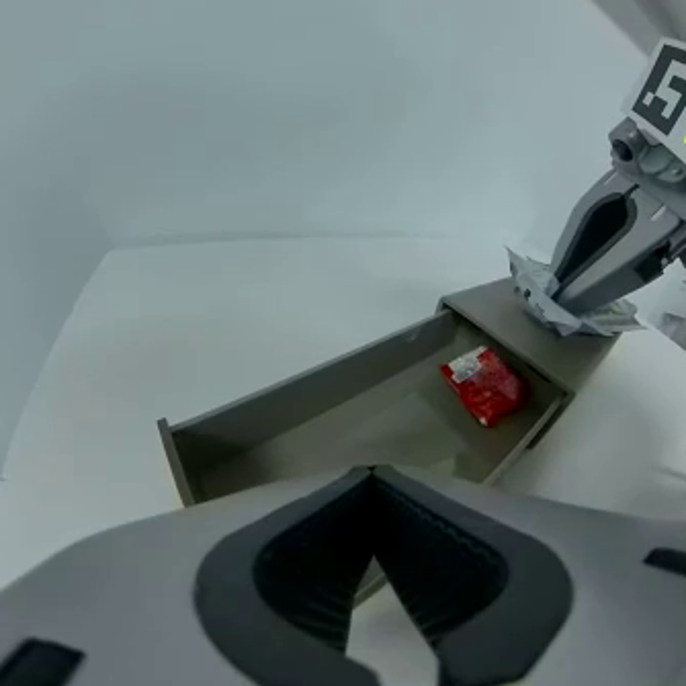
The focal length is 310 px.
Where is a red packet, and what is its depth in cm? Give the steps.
Pixel: (488, 386)
Endpoints: (465, 353), (508, 415)
Apparent size = sqrt((508 - 465)**2 + (415 - 353)**2) = 75 px
Physical size ~ 5.9 cm
Depth = focal length * physical size / apparent size = 310 * 5.9 / 75 = 24.4 cm
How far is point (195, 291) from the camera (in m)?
0.309
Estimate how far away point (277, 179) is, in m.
0.407
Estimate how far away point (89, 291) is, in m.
0.277
